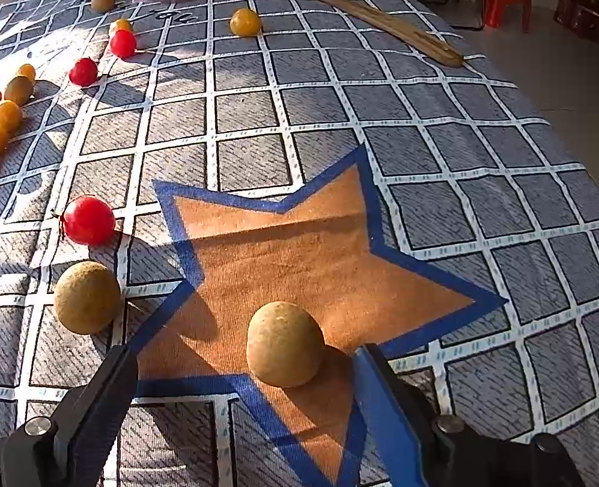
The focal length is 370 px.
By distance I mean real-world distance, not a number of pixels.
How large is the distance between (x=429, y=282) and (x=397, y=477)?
3.29 inches

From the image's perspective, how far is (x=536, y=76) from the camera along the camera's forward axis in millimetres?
1377

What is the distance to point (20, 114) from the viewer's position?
7.55 inches

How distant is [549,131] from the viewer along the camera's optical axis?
20.4cm

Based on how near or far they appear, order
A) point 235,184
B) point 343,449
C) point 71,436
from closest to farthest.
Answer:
point 71,436, point 343,449, point 235,184

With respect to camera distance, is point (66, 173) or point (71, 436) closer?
point (71, 436)

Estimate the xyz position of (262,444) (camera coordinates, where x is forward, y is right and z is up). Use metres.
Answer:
(0.106, -0.010, -0.064)

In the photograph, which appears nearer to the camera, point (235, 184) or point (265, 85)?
point (235, 184)

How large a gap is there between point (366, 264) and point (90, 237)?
4.51 inches

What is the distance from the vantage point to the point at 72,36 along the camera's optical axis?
0.276 meters

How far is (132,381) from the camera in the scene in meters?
0.099

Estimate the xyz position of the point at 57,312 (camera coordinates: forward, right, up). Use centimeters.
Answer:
(11.0, -8.6, -2.5)

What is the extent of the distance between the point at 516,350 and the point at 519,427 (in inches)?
1.20

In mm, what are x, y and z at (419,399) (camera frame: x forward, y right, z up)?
(87, 32, -40)

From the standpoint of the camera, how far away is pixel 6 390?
104 mm

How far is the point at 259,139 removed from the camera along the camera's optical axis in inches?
7.27

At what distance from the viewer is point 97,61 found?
9.44 inches

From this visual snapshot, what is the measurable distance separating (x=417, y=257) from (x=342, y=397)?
0.066 metres

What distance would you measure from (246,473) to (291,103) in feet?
0.608

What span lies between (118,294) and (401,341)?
0.105m

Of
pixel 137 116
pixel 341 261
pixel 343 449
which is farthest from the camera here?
pixel 137 116

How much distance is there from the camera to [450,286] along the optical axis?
141 mm

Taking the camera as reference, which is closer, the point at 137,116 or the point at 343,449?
the point at 343,449
